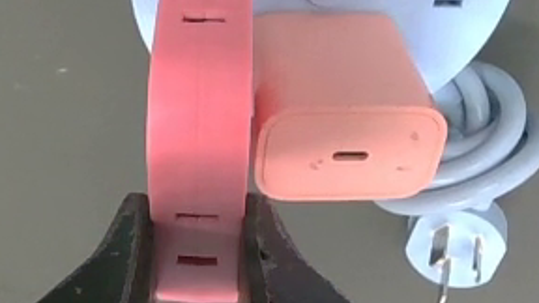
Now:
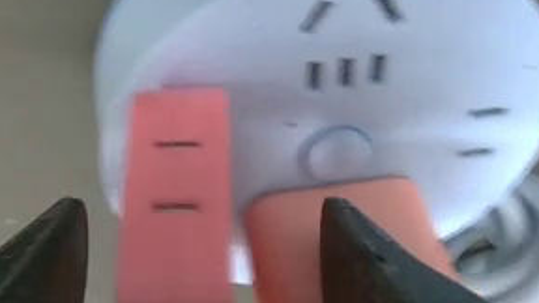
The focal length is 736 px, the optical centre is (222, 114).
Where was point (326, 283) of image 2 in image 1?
on the gripper
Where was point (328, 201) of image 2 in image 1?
on the gripper
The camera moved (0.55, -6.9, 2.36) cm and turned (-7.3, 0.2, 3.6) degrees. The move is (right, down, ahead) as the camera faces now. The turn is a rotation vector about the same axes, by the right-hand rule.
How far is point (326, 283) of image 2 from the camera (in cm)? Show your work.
Same point in image 1: it moves with the camera, so can't triangulate
Depth by eye ≈ 13.0 cm
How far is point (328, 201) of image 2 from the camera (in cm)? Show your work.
Same point in image 1: it moves with the camera, so can't triangulate
Depth by eye ≈ 14.1 cm
